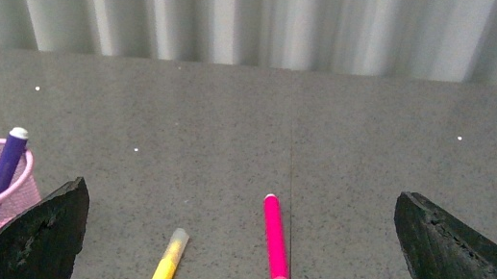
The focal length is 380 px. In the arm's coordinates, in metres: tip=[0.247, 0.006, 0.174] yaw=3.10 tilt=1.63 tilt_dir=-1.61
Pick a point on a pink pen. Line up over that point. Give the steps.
Pink pen: at (279, 269)
Going straight down, the gripper lands: below the image
Offset right in the image ~ 0.042 m
Offset up in the image ~ 0.151 m
Image right, in the arm's axes = (cos(yaw), sin(yaw)) = (cos(3.10), sin(3.10)) = (-0.999, 0.042)
Image up, in the arm's axes = (-sin(yaw), cos(yaw)) = (-0.042, -0.999)
Move = offset right * image right + offset up * image up = 0.042 * (-0.999, 0.042) + 0.151 * (-0.042, -0.999) = (-0.048, -0.149) m
Target = tip + move = (0.247, 0.006) + (-0.048, -0.149) = (0.199, -0.143) m
Distance to move = sqrt((-0.048)**2 + (-0.149)**2) = 0.157 m
Lined up already (within 0.02 m)? 0.157 >= 0.02, so no
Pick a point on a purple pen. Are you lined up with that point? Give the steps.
Purple pen: at (13, 149)
Going straight down, the gripper lands: below the image
Offset right in the image ~ -0.167 m
Offset up in the image ~ 0.172 m
Image right, in the arm's axes = (cos(yaw), sin(yaw)) = (cos(3.10), sin(3.10)) = (-0.999, 0.042)
Image up, in the arm's axes = (-sin(yaw), cos(yaw)) = (-0.042, -0.999)
Move = offset right * image right + offset up * image up = -0.167 * (-0.999, 0.042) + 0.172 * (-0.042, -0.999) = (0.160, -0.179) m
Target = tip + move = (0.247, 0.006) + (0.160, -0.179) = (0.407, -0.173) m
Distance to move = sqrt(0.160**2 + (-0.179)**2) = 0.240 m
Lined up (within 0.02 m)? 0.240 >= 0.02, so no
